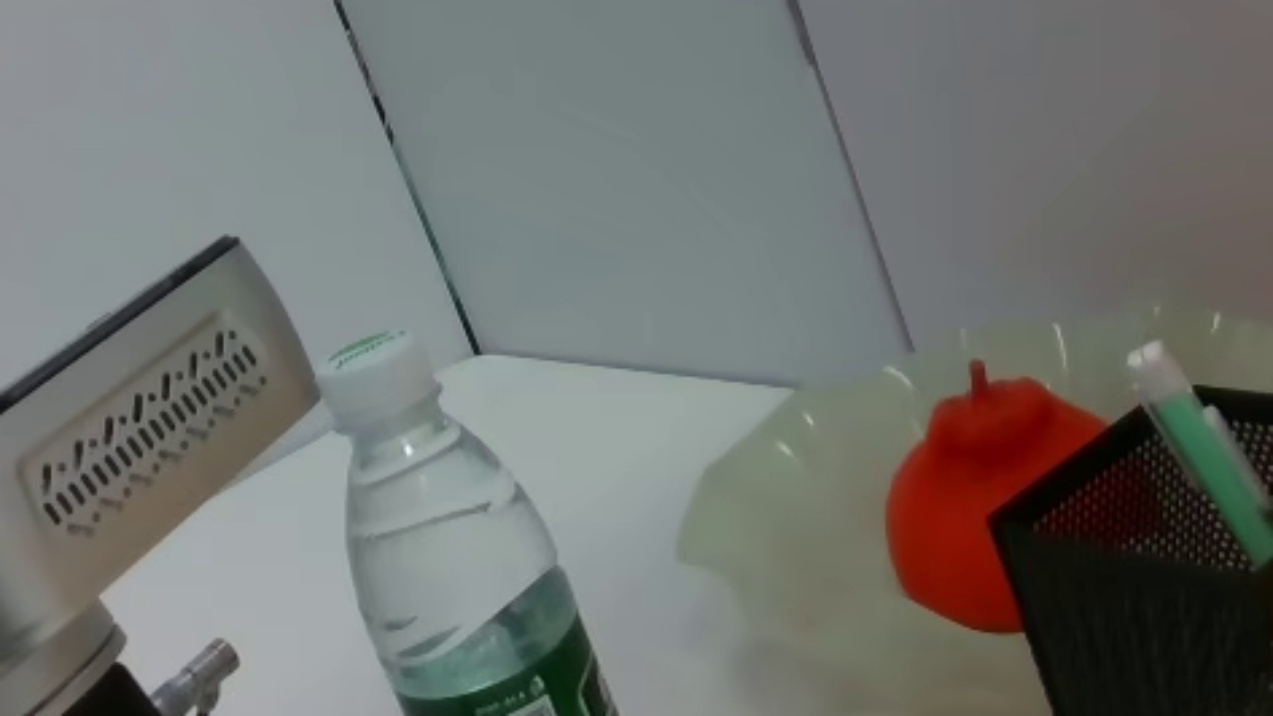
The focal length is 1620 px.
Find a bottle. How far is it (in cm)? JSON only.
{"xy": [480, 668], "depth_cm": 46.1}
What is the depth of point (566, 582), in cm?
48.3
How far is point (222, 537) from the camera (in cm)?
92.2
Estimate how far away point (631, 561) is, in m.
0.70
